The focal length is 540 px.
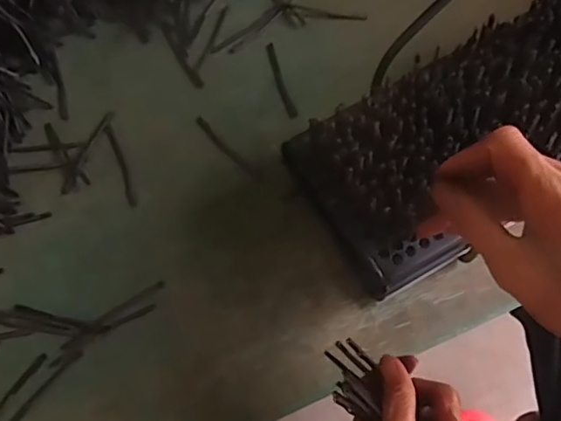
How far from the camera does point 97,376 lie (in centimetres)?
45.9

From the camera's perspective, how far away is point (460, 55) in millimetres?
421

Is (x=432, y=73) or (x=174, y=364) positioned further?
(x=174, y=364)

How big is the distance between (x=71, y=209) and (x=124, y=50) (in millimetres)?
192

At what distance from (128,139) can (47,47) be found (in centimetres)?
15.8

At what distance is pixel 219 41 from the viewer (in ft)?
1.943

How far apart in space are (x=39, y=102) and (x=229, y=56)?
0.206 m

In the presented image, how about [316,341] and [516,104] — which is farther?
[316,341]

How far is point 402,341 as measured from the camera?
1.494 feet

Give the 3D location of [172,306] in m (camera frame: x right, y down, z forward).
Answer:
(-0.097, 0.086, 0.484)

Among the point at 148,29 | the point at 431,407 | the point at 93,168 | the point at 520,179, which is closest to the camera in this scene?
the point at 520,179

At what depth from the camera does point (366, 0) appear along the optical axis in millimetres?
602

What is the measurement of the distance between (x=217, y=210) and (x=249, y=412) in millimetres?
184

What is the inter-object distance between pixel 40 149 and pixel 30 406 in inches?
9.74

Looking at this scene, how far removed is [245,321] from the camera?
47.2 centimetres

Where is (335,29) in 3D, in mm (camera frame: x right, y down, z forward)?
(60, -197, 584)

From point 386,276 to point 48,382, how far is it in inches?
11.83

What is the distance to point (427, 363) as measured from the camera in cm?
103.6

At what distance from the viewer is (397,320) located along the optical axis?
1.512 ft

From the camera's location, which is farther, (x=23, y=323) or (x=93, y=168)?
(x=93, y=168)

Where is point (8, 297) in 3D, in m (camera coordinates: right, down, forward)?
(-0.247, 0.079, 0.491)

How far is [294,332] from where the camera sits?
462 millimetres

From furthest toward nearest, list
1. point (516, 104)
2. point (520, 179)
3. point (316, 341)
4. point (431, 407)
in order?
point (316, 341) > point (516, 104) > point (431, 407) > point (520, 179)
